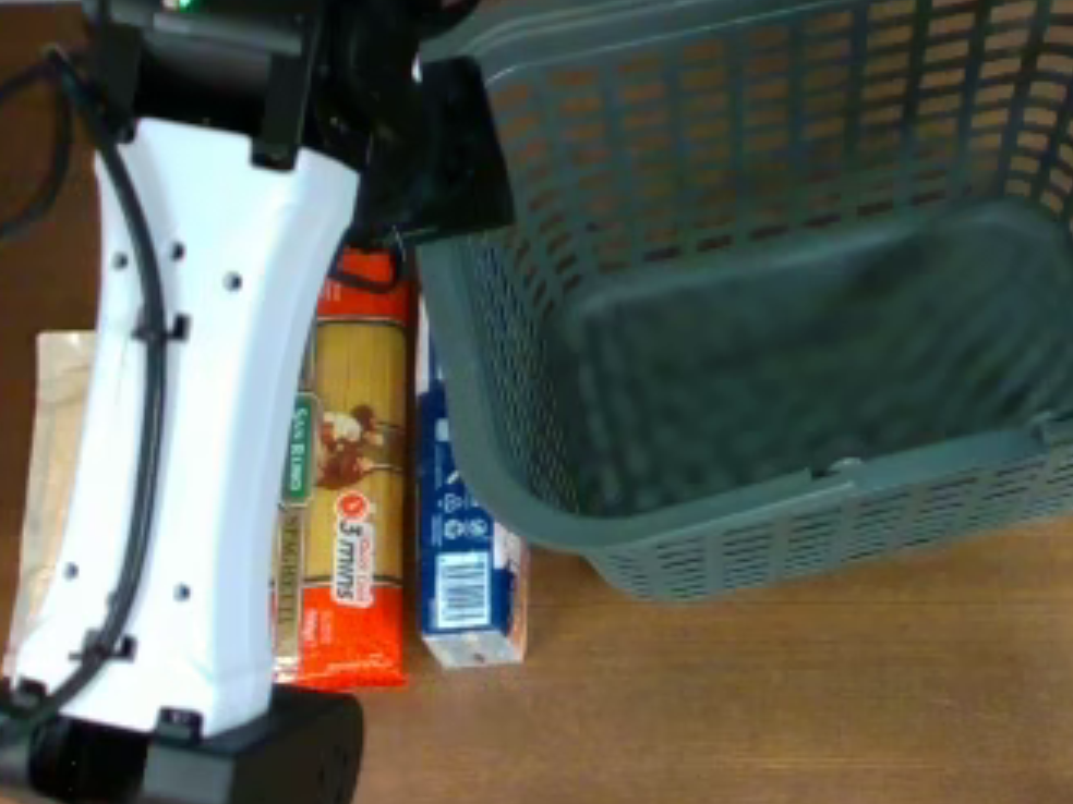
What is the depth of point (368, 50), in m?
0.445
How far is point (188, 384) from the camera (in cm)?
43.0
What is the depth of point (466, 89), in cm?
61.3
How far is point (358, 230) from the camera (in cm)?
60.6
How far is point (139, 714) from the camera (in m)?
0.433
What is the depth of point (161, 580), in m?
0.433
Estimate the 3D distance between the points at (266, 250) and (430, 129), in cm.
14.9
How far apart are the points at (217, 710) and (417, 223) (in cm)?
24.0
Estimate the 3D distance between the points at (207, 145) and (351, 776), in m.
0.232
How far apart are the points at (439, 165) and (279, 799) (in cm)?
26.2
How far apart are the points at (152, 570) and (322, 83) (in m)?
0.149
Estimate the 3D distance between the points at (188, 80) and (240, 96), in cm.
1.6
